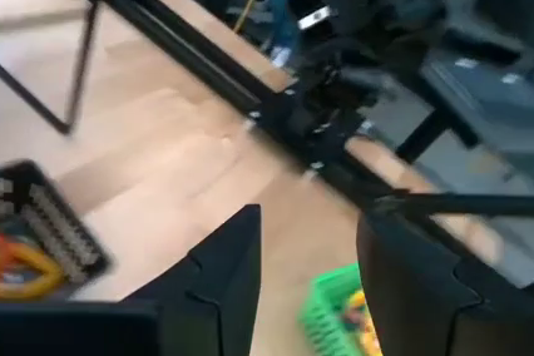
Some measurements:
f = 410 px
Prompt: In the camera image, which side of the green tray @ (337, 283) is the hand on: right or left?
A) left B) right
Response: A

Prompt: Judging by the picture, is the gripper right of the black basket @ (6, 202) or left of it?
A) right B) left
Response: A

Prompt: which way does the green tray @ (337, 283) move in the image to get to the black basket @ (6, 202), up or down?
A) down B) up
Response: B

